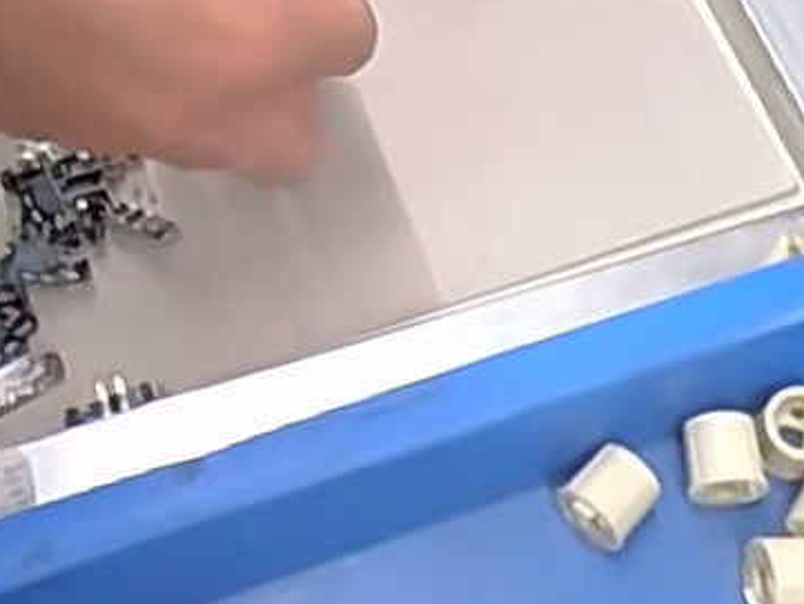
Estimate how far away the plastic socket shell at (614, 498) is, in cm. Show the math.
Opposite edges: (646, 462), (576, 533)
True size ~ 2.5 cm
Size in pixels = sqrt((646 - 576)**2 + (533 - 462)**2) = 100 px
Focal length ~ 1420 px
Distance from the camera = focal length * true size / size in pixels = 1420 * 2.5 / 100 = 35.5 cm
